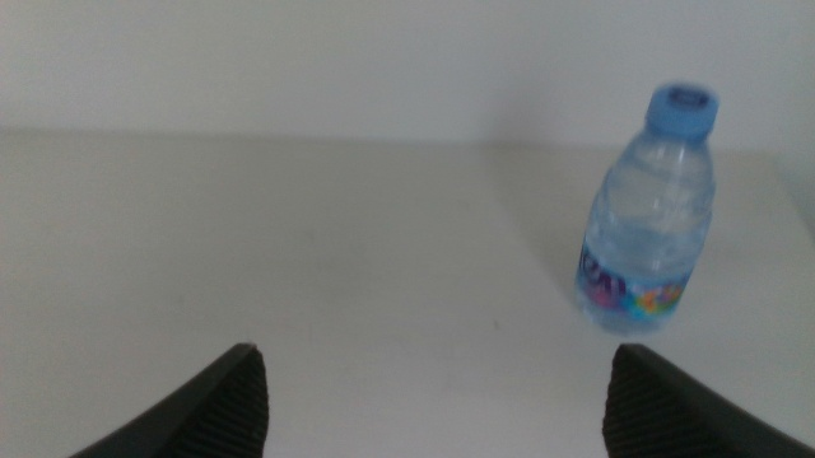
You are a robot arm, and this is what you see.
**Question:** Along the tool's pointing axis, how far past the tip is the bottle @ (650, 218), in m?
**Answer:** 0.187m

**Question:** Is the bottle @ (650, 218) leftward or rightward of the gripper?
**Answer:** Right

